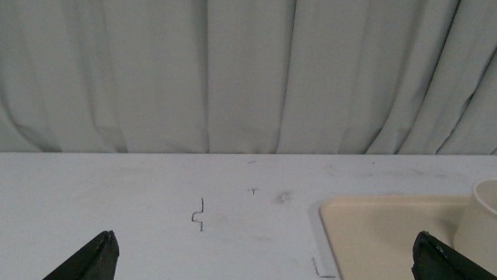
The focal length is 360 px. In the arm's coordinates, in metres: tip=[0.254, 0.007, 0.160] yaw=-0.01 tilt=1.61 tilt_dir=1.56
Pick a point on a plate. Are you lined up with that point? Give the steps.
Plate: pixel (389, 244)
Where the gripper would land if lowered vertically: below the picture
Error right in the picture ~ 0.205 m
Error up in the picture ~ 0.269 m
Picture right, in the arm's axes = (cos(yaw), sin(yaw)) = (cos(-0.01), sin(-0.01)) = (1.000, -0.010)
Picture up, in the arm's axes = (-sin(yaw), cos(yaw)) = (0.010, 1.000)
Move = error right * picture right + error up * picture up = 0.205 * (1.000, -0.010) + 0.269 * (0.010, 1.000) = (0.208, 0.267) m
Goal = tip + move = (0.254, 0.007) + (0.208, 0.267) = (0.462, 0.274) m
Distance to move = sqrt(0.208**2 + 0.267**2) = 0.338 m
Lined up (within 0.02 m)? 0.338 >= 0.02, so no
